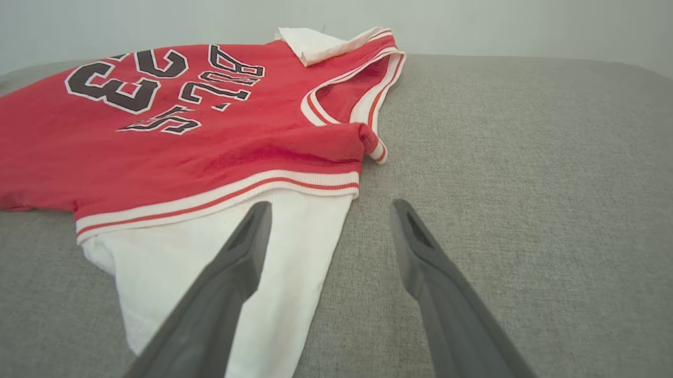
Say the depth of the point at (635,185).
~0.184 m
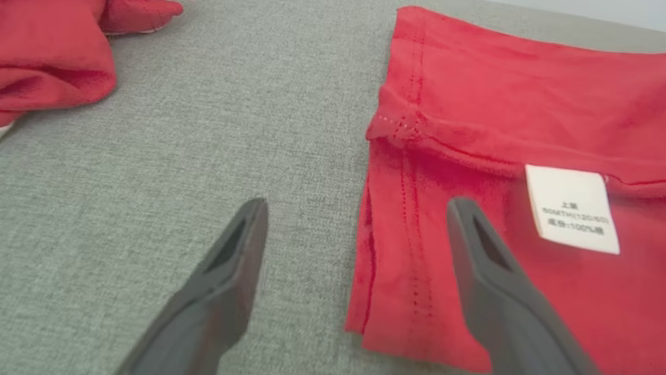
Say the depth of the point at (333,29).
~0.276 m
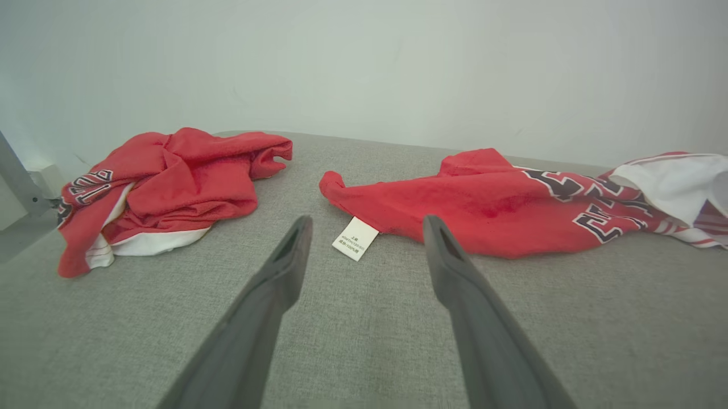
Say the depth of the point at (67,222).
~0.208 m
